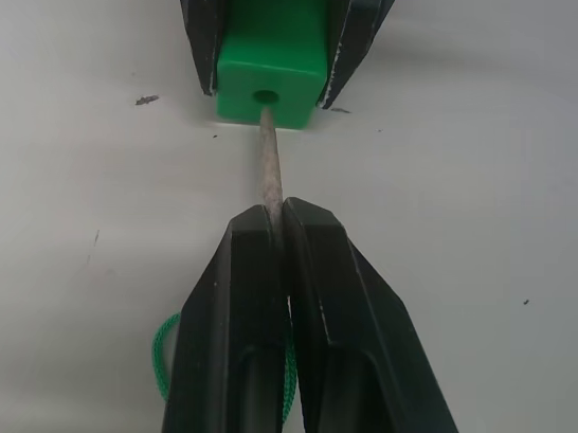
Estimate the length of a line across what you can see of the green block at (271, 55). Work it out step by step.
Physical size ≈ 2.7 cm
Endpoints: (221, 48), (326, 63)
Size in pixels = sqrt((326 - 221)^2 + (63 - 48)^2) = 106 px
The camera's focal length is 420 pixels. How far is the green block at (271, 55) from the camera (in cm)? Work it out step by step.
Distance = focal length * physical size / size in pixels = 420 * 2.7 / 106 = 10.7 cm
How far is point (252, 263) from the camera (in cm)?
6.8
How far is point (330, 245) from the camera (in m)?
0.071
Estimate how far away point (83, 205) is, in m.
0.119
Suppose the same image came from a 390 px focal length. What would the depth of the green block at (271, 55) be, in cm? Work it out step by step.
Distance = focal length * physical size / size in pixels = 390 * 2.7 / 106 = 9.9 cm
